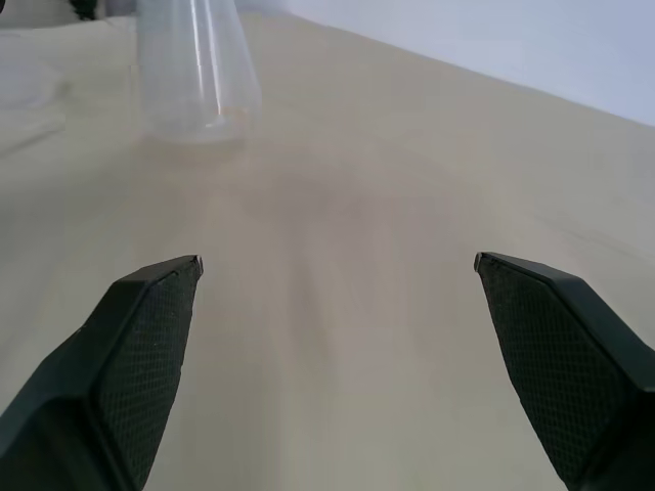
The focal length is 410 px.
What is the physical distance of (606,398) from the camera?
59 mm

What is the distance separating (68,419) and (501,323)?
8.3cm

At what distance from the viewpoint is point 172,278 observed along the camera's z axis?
0.270 feet

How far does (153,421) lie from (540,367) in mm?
71

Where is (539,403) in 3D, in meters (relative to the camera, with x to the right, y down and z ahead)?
(0.040, 0.029, 0.074)

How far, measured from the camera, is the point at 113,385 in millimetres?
58

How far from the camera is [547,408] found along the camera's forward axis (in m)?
0.07

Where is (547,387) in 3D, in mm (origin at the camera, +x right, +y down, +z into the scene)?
(40, 26, 72)

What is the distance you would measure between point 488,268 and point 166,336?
0.237 ft

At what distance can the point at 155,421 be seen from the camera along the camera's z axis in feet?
0.24

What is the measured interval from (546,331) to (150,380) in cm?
7.1

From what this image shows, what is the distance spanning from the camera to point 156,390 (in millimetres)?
73

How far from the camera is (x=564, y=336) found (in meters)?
0.07

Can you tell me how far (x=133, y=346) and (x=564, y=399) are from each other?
7.2 centimetres

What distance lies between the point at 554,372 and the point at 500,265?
2.6 centimetres

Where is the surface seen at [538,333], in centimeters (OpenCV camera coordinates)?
(4.0, 1.7, 7.4)

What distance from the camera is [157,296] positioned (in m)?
0.07

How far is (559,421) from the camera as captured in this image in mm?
69
